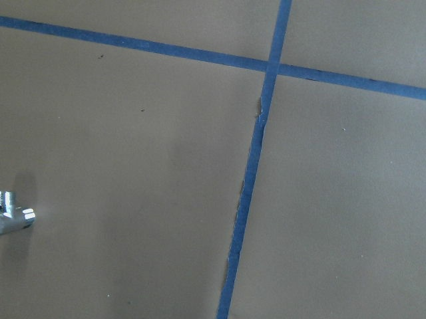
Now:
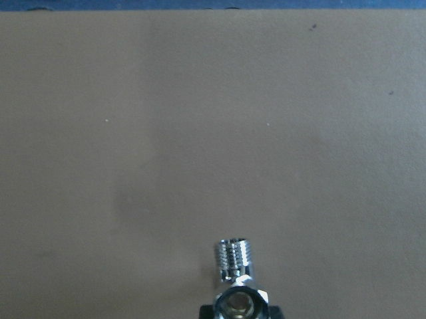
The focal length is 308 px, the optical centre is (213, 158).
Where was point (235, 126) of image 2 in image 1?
[37, 113]
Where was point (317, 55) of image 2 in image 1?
[99, 75]
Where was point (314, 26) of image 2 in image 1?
[102, 56]
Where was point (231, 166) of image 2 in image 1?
[28, 140]
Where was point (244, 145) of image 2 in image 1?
[40, 127]
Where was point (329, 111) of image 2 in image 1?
[100, 114]
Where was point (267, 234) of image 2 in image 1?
[43, 189]
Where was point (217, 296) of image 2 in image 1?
out of view
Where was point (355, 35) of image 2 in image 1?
[127, 67]
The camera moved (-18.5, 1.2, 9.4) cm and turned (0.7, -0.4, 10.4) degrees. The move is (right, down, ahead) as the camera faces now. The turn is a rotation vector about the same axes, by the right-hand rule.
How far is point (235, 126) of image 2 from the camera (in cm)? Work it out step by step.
Same point in image 1: (37, 113)
Lens distortion: small
Corrected for the turn = (37, 113) rotated by (-0.7, 0.4, -10.4) degrees = (35, 149)
Shift in x = 35 - 235 = -200 px
Pixels from centre = 35 - 213 = -178 px
Depth = (focal length * move right - pixels from centre * move ahead) / shift = (308 * (-18.5) - (-178) * 9.4) / (-200) = (-5698 - (-1673.2)) / (-200) = -4024.8 / (-200) = 20.1 cm
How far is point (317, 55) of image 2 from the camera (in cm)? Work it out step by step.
Same point in image 1: (99, 75)
Lens distortion: small
Corrected for the turn = (99, 75) rotated by (-0.7, 0.4, -10.4) degrees = (89, 101)
Shift in x = 89 - 317 = -228 px
Pixels from centre = 89 - 213 = -124 px
Depth = (focal length * move right - pixels from centre * move ahead) / shift = (308 * (-18.5) - (-124) * 9.4) / (-228) = (-5698 - (-1165.6)) / (-228) = -4532.4 / (-228) = 19.9 cm
